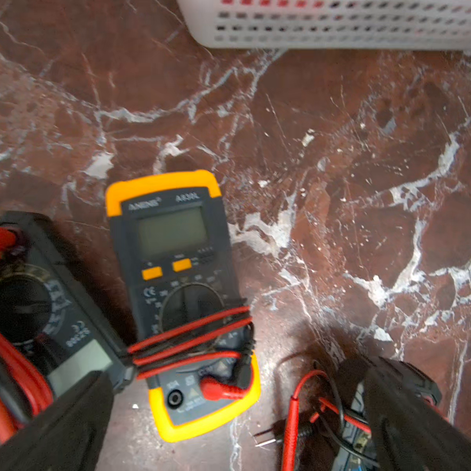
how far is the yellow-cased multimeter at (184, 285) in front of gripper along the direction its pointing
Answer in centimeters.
Something like 6.2 cm.

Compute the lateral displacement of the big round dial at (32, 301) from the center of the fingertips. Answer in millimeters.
Approximately 115 mm left.

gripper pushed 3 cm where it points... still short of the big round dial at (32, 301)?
Yes.

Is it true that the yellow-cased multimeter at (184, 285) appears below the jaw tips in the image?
No.

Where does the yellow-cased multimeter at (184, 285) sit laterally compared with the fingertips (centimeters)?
3.0 cm left, approximately.

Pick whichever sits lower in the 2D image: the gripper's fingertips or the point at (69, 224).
The gripper's fingertips are lower in the 2D image.

